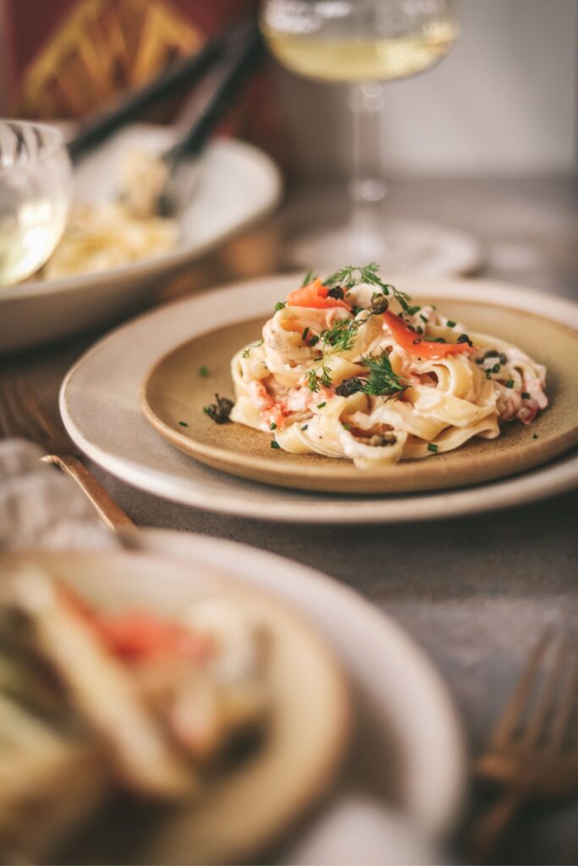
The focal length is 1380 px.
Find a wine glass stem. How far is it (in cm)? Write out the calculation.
Position in the image: (366, 165)
Edges: (366, 81), (368, 253)
Size in the image = √((368 − 366)² + (253 − 81)²) = 172 px
Real size ≈ 8.8 cm
Distance from the camera = focal length × real size / size in the image = 1380 × 8.8 / 172 = 70.6 cm
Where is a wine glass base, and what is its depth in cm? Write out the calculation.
Position in the image: (388, 249)
Edges: (286, 248), (480, 251)
Size in the image = √((480 − 286)² + (251 − 248)²) = 194 px
Real size ≈ 9.5 cm
Distance from the camera = focal length × real size / size in the image = 1380 × 9.5 / 194 = 67.6 cm
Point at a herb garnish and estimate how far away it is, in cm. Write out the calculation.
Position in the image: (371, 281)
Edges: (335, 271), (421, 308)
Size in the image = √((421 − 335)² + (308 − 271)²) = 94 px
Real size ≈ 3.0 cm
Distance from the camera = focal length × real size / size in the image = 1380 × 3.0 / 94 = 44.0 cm
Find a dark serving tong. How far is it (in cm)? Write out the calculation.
Position in the image: (188, 70)
Edges: (74, 162), (261, 39)
Size in the image = √((261 − 74)² + (162 − 39)²) = 224 px
Real size ≈ 11.8 cm
Distance from the camera = focal length × real size / size in the image = 1380 × 11.8 / 224 = 72.7 cm
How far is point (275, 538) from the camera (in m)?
0.413
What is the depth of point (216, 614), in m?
0.325
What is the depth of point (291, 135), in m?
0.895
